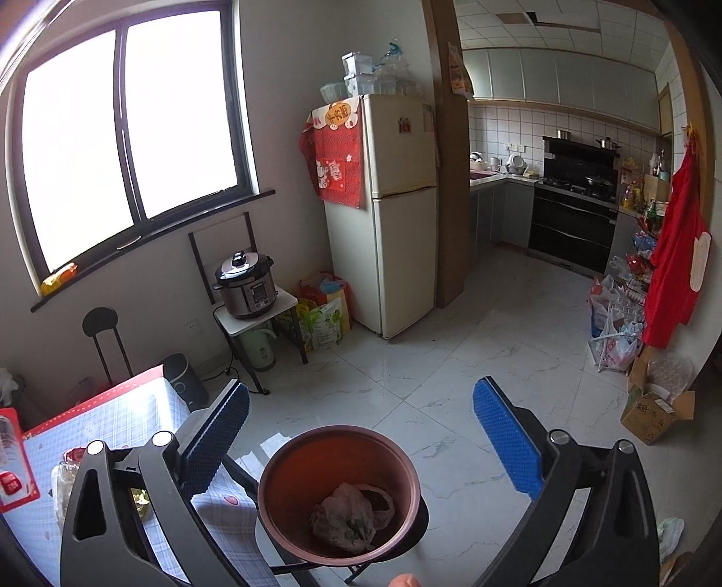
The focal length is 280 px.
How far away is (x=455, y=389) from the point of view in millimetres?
1318

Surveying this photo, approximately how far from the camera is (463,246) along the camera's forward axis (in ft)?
5.96

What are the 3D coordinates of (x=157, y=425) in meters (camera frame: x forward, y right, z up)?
(0.411, -0.409, -0.252)

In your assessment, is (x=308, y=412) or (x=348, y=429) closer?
(x=348, y=429)

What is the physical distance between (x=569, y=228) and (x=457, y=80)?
182.5cm

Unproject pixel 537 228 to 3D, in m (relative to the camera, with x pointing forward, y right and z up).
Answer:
(2.331, 1.807, 0.733)

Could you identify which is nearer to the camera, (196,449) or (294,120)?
(196,449)

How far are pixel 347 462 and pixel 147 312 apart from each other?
4.354 feet

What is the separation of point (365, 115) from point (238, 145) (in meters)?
0.81

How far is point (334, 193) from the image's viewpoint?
141.4 cm

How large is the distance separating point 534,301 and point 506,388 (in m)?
0.96

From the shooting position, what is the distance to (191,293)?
1329mm

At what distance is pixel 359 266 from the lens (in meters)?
1.55

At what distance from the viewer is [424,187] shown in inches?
54.62

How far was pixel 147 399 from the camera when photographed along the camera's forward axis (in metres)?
0.48

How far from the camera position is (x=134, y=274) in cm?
105.5

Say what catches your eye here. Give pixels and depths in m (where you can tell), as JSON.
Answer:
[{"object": "brown trash bin", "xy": [271, 488], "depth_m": 0.372}, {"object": "fridge", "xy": [393, 212], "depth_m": 1.303}, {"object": "crumpled plastic bag", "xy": [350, 519], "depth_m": 0.438}, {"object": "cardboard box", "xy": [654, 407]}, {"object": "pressure cooker", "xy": [246, 285], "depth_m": 1.150}]
